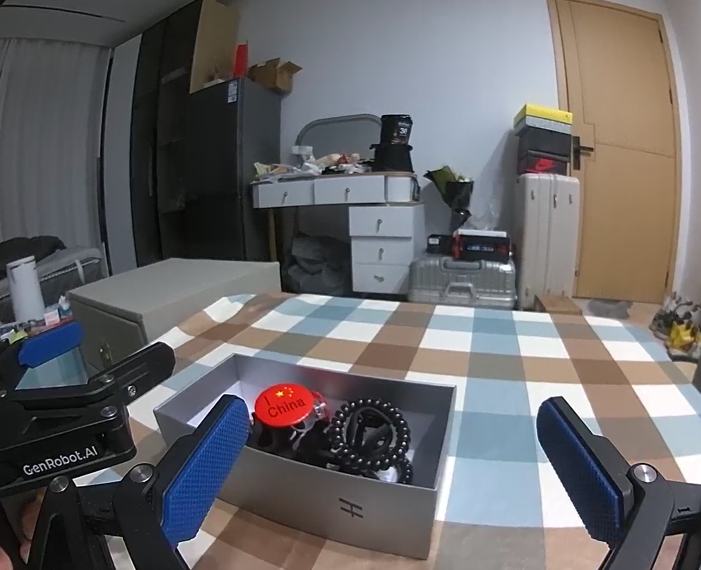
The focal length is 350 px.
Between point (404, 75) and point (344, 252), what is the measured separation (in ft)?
3.987

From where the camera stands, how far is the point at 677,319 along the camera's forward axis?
1.139 metres

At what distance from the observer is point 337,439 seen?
0.196m

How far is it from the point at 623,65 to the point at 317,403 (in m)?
2.566

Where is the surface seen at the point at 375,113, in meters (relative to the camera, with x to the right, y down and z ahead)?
(0.133, -1.104, 2.035)

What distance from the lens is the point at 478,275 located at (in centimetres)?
139.4

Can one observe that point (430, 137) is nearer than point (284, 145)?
Yes

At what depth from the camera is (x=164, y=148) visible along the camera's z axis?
2175 millimetres

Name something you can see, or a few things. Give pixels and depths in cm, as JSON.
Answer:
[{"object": "red badge", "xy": [281, 402], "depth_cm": 22.5}, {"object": "checked tablecloth", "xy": [497, 356], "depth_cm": 37.8}, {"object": "grey box", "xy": [328, 502], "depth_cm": 14.9}]

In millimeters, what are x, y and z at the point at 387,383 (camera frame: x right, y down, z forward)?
(25, 67, 228)

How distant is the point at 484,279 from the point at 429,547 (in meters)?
1.365

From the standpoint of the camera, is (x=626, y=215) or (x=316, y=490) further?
(x=626, y=215)

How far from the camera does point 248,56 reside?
2.234 m

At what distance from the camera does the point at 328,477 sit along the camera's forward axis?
0.145 meters

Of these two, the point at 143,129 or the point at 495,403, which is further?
the point at 143,129

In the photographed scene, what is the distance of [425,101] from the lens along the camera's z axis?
1.908 m

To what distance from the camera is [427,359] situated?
386 mm

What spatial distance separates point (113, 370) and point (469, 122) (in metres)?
2.171
